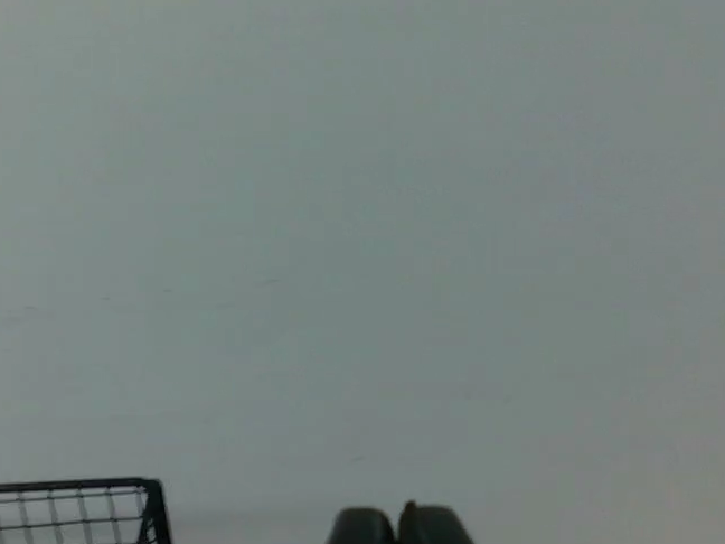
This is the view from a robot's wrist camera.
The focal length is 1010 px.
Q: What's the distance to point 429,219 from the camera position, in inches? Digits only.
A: 20.3
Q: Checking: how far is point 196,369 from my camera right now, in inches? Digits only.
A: 21.8
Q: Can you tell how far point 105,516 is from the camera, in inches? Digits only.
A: 23.2
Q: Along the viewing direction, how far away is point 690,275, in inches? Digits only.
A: 20.4
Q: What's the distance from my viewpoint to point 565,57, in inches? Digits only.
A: 19.0
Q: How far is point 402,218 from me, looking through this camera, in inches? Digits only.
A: 20.3
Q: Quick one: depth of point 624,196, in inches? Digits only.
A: 19.9
